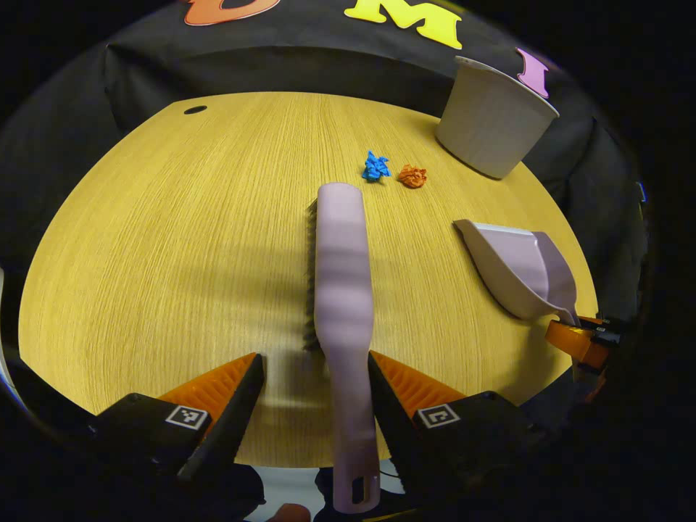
Query: Estimate the camera's range to the trash located at (375, 168). A rough figure will do.
Result: approximately 244 millimetres
Query: how far away is the point at (213, 176) from the camera in this shot
A rough figure will do.
Result: approximately 214 millimetres
Query: Depth-wise, the point at (429, 290) or the point at (287, 346): which comes first?
Result: the point at (287, 346)
Query: Let me know the depth of the point at (130, 176). A rough figure will do.
Result: approximately 190 millimetres
Query: I need to know: is the point at (455, 174) over 170 millimetres from the camera? Return a boolean.
Result: true
Query: Where along the depth axis is the point at (193, 182), counting from the camera? A rough figure will do.
Result: approximately 204 millimetres
Query: What's the camera depth reading for the point at (277, 428)? A rough figure will do.
Result: approximately 116 millimetres
Query: Quick check: how far is the point at (429, 290) from the trash located at (375, 168)? A rough figure will do.
Result: approximately 160 millimetres
